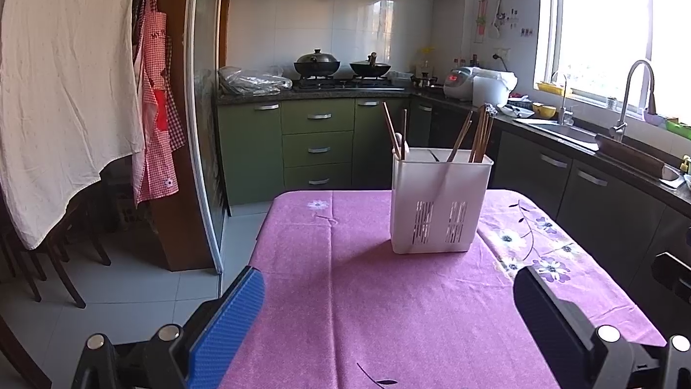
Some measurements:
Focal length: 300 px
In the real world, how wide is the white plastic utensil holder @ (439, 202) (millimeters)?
Roughly 139 millimeters.
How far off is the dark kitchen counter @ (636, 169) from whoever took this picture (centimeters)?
74.7 centimeters or so.
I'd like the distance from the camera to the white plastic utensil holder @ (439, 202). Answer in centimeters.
43.8 centimeters.
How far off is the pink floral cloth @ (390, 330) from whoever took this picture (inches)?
About 13.0 inches.
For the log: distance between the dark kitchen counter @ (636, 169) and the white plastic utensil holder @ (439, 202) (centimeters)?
About 81.0 centimeters apart.
